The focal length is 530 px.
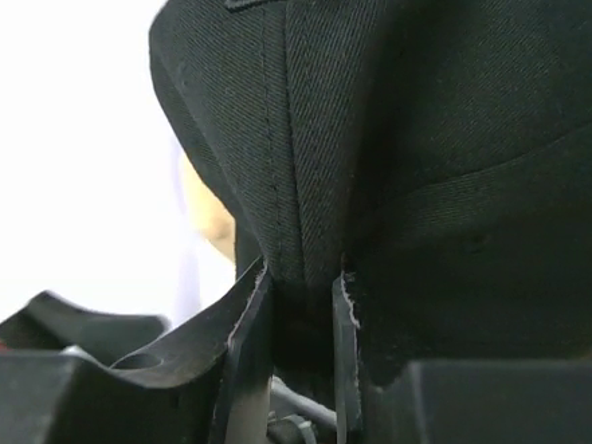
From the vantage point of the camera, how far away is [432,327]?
0.463 ft

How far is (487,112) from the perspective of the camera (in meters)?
0.127

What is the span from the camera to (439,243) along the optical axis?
13.4 centimetres

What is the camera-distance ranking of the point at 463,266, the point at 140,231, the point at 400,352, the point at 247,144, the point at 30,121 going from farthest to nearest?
the point at 140,231, the point at 30,121, the point at 463,266, the point at 247,144, the point at 400,352

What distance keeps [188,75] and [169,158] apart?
2.704 ft

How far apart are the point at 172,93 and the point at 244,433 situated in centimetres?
8.5

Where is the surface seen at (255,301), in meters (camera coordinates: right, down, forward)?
(-0.008, 0.016, 0.107)

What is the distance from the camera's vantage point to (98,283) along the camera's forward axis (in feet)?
2.830

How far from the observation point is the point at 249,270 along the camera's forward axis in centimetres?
13.1

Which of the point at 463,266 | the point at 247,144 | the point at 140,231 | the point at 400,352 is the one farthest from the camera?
the point at 140,231

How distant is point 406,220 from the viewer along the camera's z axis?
0.437 ft

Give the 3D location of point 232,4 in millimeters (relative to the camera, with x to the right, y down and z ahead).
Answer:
(-14, -50, 119)

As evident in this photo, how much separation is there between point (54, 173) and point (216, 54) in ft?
2.492

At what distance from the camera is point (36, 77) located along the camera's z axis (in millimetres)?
764

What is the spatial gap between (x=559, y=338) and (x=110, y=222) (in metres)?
0.813

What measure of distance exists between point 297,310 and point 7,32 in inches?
30.70

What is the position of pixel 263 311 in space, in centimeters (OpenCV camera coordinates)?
(-0.6, 1.8, 10.7)

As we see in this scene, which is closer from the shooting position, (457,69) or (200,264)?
(457,69)

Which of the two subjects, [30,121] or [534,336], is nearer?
[534,336]

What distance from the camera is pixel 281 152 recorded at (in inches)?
4.43

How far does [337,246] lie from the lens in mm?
118

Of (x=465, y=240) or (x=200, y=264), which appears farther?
(x=200, y=264)

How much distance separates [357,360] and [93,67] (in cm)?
84.4
